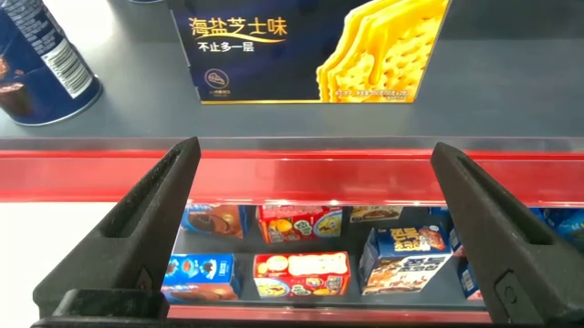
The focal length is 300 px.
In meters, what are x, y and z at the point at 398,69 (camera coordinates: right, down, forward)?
(0.070, -0.064, 0.195)

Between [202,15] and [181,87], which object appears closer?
[202,15]

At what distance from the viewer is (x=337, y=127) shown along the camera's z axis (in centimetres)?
20.6

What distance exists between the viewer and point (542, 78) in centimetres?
23.4

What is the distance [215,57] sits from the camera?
19.3 centimetres

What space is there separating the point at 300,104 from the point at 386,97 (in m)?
0.062

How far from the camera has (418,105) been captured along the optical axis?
21.8 cm

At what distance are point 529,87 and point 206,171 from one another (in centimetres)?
25.2

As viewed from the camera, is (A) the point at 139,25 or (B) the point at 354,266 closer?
(A) the point at 139,25

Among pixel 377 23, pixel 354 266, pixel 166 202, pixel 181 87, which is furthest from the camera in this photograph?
pixel 354 266

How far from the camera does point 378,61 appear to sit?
0.625 ft

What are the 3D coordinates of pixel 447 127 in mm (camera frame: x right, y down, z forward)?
(107, -28, 204)

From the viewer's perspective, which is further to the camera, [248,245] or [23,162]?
[248,245]

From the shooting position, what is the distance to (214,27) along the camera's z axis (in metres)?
0.178

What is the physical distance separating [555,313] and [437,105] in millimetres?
178

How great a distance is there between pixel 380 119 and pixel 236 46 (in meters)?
0.109

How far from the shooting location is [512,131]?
200 millimetres

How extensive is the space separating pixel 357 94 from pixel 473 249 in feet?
0.460

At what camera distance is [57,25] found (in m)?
0.200

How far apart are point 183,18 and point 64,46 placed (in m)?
0.096

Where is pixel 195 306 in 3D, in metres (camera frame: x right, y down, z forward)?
(-0.161, 0.233, 0.494)

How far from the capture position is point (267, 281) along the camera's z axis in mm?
461

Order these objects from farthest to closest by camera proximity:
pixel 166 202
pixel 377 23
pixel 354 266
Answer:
pixel 354 266 → pixel 377 23 → pixel 166 202
